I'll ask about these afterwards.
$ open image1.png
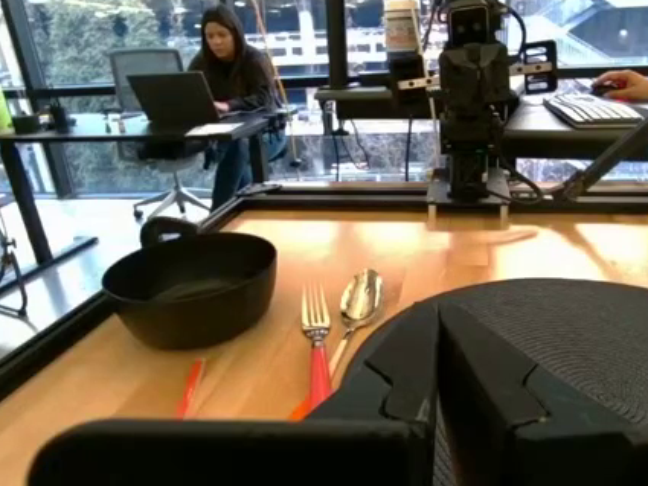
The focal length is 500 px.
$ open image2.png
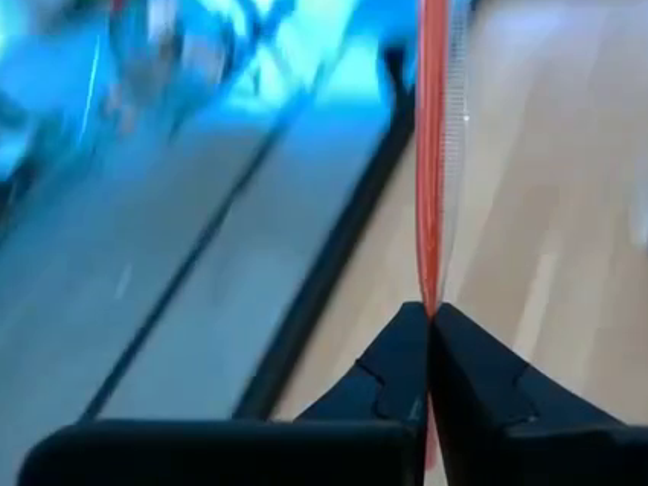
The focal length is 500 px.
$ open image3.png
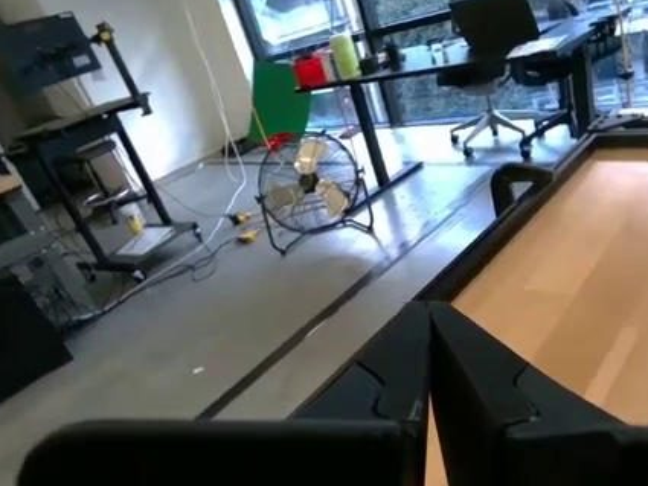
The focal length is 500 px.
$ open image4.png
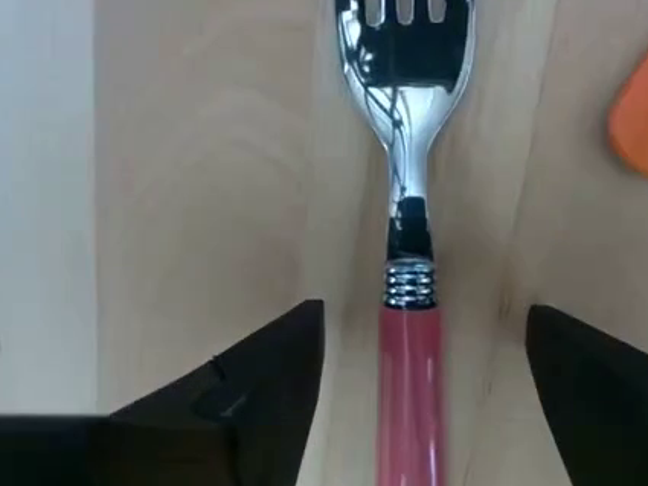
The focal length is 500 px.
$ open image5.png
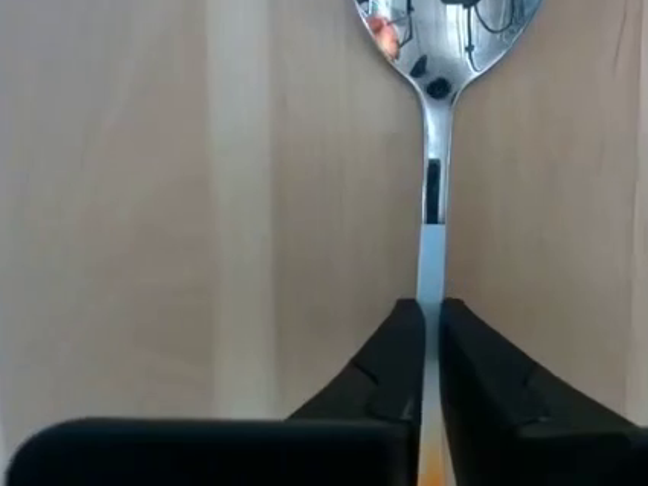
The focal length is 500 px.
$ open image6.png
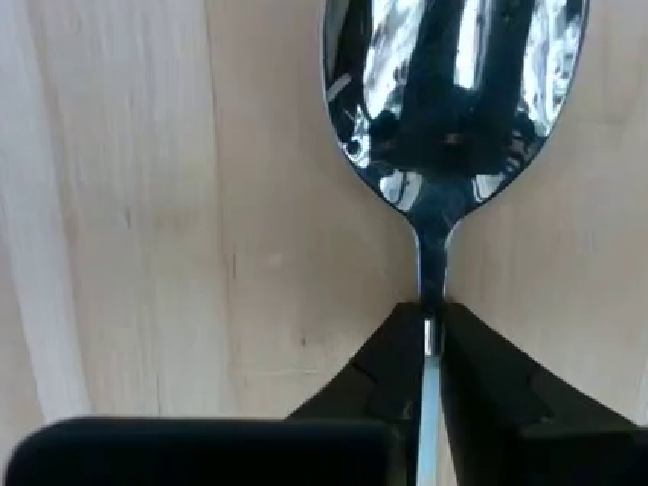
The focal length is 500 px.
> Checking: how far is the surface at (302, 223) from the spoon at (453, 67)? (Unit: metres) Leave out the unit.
0.038
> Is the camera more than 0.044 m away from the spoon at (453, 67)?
Yes.
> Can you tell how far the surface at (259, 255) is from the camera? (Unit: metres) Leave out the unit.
0.094
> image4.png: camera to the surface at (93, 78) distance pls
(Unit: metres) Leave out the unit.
0.103
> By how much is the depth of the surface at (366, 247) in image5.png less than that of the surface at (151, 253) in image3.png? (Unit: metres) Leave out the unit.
3.330
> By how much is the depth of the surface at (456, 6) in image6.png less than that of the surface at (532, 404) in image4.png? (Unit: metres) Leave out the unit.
0.027
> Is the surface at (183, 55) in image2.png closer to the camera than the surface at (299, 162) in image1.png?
Yes.
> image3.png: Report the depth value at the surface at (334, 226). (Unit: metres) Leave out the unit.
2.942
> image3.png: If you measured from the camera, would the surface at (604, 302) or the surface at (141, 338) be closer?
surface at (604, 302)
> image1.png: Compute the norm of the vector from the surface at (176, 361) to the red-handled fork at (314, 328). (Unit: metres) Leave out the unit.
0.124
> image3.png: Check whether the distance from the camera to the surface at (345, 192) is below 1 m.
No.
